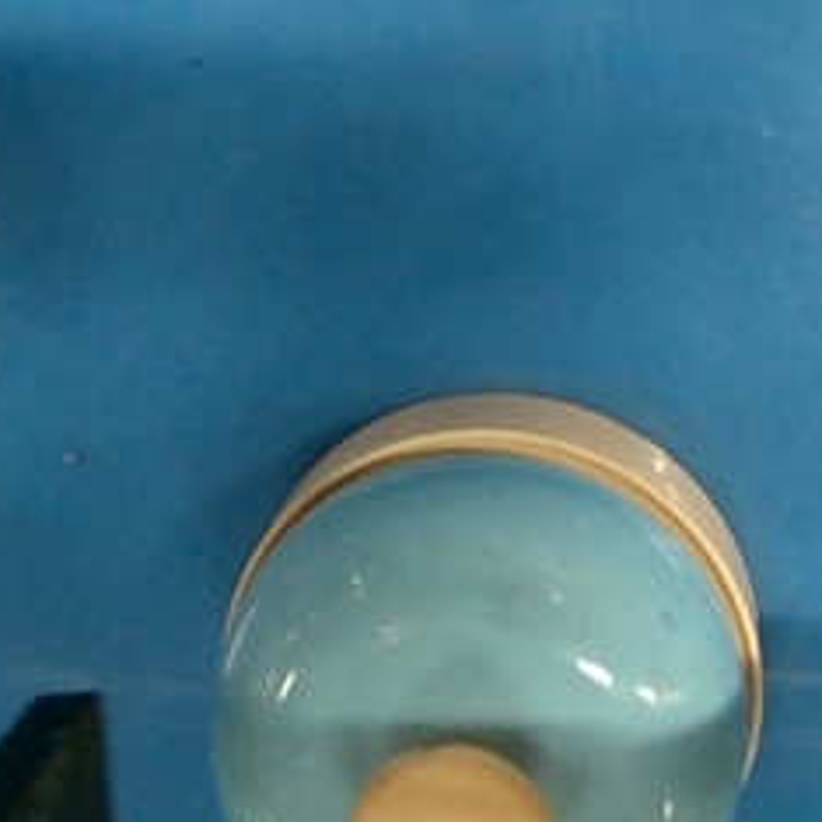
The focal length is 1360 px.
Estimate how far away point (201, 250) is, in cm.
16.4
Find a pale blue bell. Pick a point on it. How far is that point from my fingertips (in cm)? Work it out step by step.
Where the fingertips would meet: pixel (485, 718), depth ≈ 16.4 cm
Pale blue bell: pixel (487, 694), depth ≈ 13.1 cm
Ahead = object depth - fingertip depth = 13.1 - 16.4 = -3.3 cm
Right of the fingertips ≈ 0.2 cm
Down from the fingertips ≈ -1.4 cm
Straight-line distance = √(ahead² + right² + down²) = √((-3.3)² + 0.2² + (-1.4)²) = 3.6 cm
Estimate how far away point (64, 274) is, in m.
0.166
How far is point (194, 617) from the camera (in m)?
0.172
